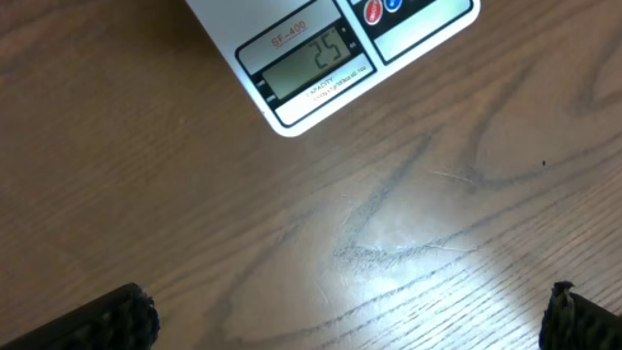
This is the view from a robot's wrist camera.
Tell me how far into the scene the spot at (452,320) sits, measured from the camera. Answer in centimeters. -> Estimated at 28.5 cm.
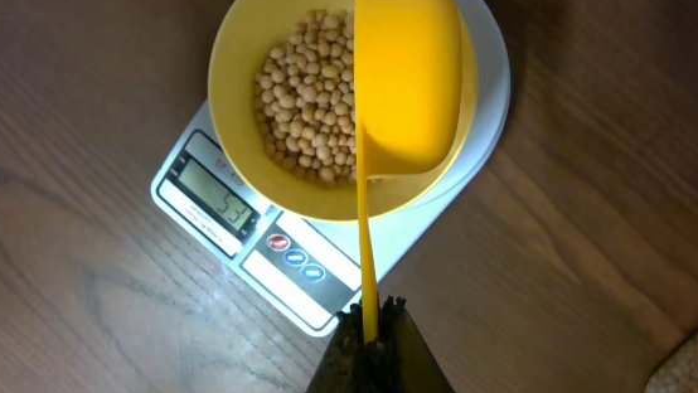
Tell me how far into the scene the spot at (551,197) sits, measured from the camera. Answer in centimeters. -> Estimated at 24.9 cm.
